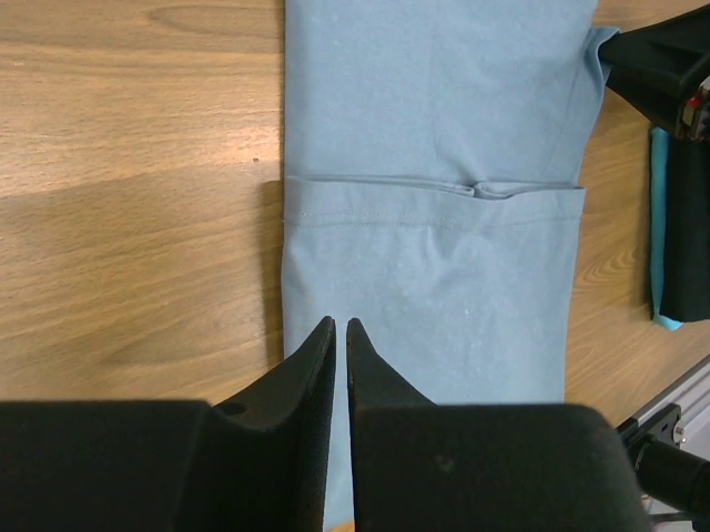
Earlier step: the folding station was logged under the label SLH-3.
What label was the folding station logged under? SLH-3
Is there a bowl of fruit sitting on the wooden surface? No, there is no bowl of fruit in view.
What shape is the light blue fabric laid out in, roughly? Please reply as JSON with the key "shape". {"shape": "rectangle"}
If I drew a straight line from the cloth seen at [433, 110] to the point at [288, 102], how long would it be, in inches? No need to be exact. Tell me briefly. Just about 4 in.
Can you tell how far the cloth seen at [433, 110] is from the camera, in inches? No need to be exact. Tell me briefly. 11 in, roughly.
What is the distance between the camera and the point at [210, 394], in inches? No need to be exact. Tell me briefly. Roughly 9 in.
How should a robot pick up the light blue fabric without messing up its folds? Grip it gently through all its layers and lift slowly so the folds stay in place.
